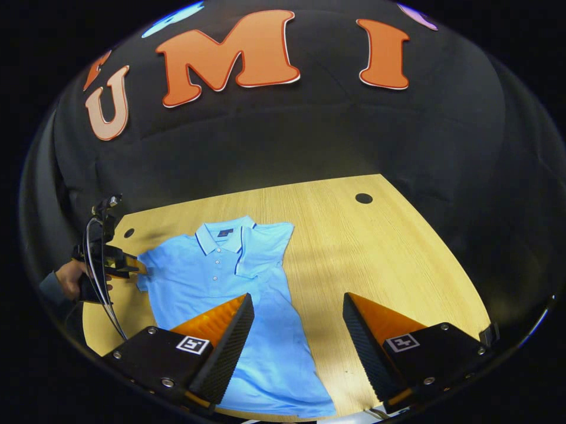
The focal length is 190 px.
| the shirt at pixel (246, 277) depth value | 33.4 centimeters |
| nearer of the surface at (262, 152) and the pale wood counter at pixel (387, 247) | the pale wood counter at pixel (387, 247) |
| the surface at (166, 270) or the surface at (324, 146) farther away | the surface at (324, 146) |
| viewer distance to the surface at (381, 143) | 48.8 centimeters |
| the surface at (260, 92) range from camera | 36.3 centimeters |
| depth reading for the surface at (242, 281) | 33.2 centimeters |
